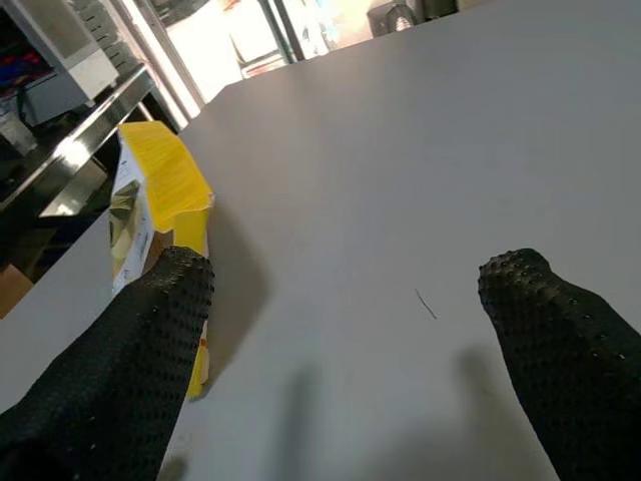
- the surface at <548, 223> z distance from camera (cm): 20.3
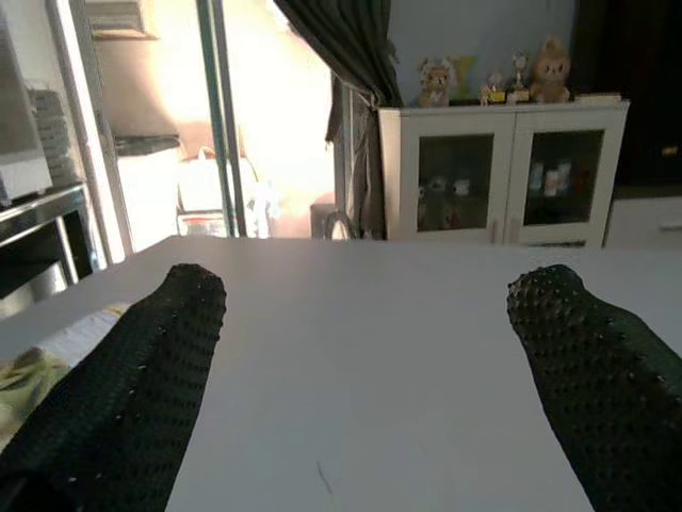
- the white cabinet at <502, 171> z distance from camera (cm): 120.6
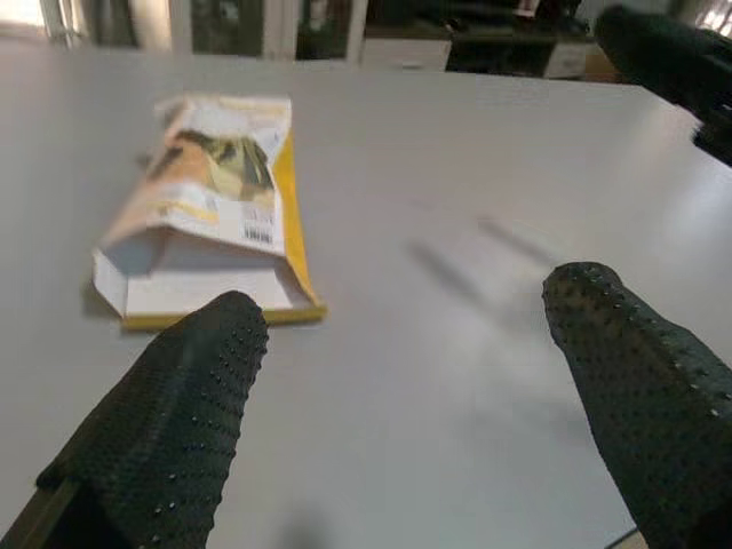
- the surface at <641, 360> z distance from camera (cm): 7.2
